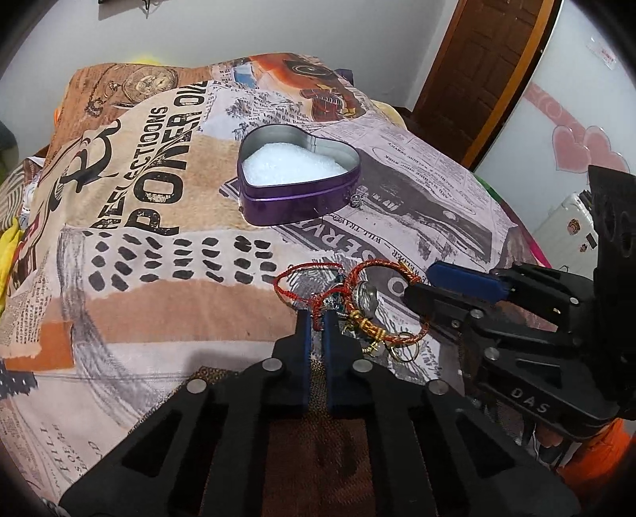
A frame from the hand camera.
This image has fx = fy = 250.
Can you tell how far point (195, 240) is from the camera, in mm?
143
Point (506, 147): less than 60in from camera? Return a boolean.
true
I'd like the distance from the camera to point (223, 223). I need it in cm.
16.0
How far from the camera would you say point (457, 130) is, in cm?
149.6
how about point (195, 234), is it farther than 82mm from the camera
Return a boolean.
true
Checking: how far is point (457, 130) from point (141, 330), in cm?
208.9
